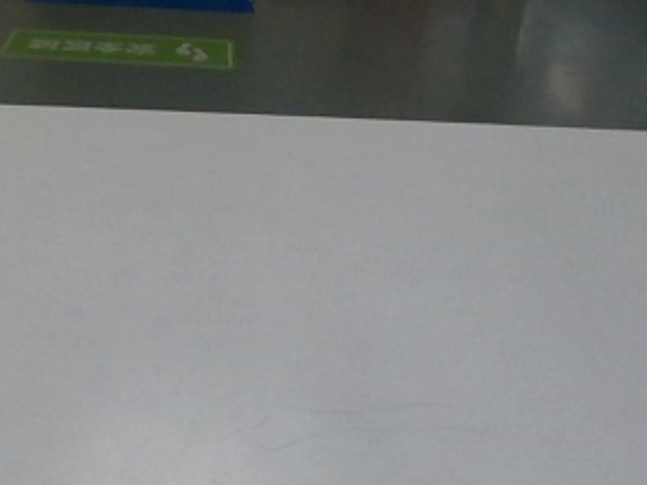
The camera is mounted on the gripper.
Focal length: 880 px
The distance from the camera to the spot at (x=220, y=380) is 42.5 cm.
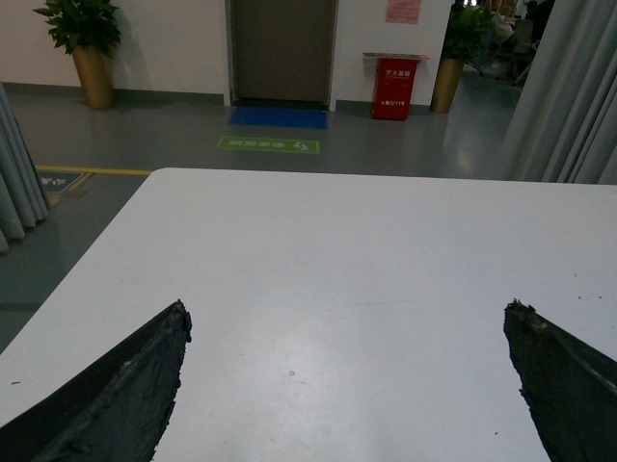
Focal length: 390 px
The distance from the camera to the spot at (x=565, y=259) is 50.9 cm.
